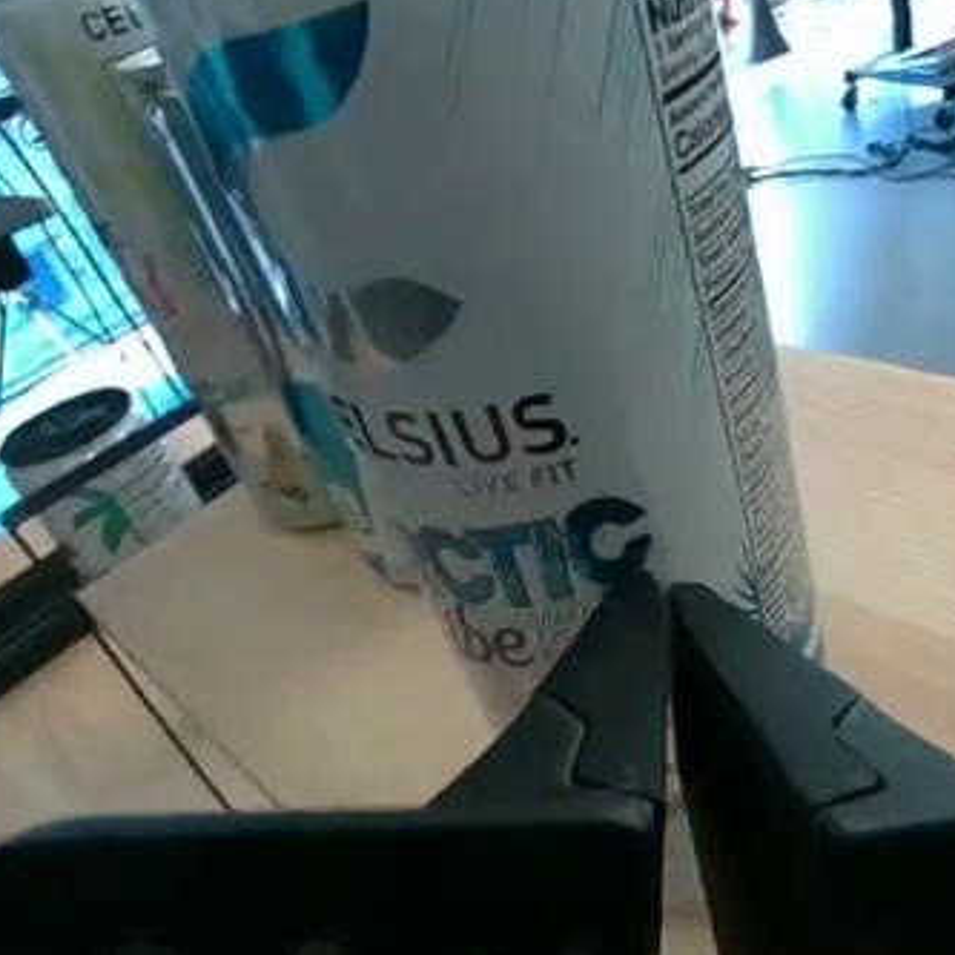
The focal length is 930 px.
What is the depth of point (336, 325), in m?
0.095
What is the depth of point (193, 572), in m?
0.277
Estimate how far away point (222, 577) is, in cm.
27.0
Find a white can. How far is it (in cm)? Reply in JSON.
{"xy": [454, 90], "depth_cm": 7.9}
